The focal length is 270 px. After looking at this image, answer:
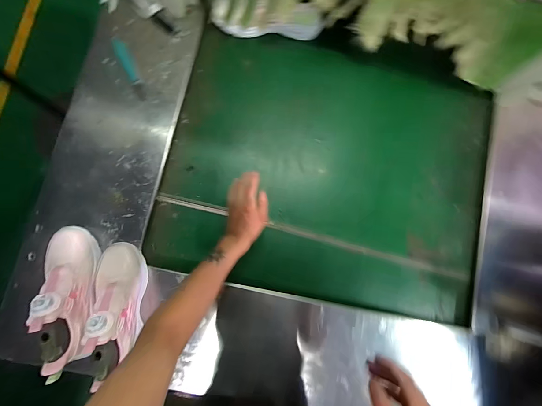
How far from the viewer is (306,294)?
683mm

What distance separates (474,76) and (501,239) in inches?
17.22

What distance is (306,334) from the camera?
0.62 m

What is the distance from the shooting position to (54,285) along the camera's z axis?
476 mm

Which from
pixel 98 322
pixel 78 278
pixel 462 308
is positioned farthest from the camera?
pixel 462 308

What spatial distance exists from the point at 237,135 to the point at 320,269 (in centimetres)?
39.5

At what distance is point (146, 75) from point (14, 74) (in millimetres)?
1013

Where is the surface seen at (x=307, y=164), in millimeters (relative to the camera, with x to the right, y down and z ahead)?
(92, -97, 683)

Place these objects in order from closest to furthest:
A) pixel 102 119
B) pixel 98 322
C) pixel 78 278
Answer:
pixel 98 322 → pixel 78 278 → pixel 102 119

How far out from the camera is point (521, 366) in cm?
73.2

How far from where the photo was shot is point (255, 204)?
54.3cm

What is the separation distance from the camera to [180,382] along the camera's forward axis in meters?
0.56

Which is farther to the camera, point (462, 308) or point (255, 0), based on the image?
point (462, 308)

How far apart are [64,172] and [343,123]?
0.63 m

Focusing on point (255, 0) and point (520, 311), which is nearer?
point (255, 0)

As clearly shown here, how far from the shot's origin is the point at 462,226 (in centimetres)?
70.6

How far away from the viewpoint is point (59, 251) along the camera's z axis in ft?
1.68

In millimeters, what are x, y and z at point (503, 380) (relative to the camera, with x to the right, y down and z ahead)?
(656, 500, 765)

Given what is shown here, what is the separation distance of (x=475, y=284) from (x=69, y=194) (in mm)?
959

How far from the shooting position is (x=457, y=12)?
1.845ft

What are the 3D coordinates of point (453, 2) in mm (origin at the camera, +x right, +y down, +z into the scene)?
(369, -407, 550)

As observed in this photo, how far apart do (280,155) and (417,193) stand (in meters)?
0.36
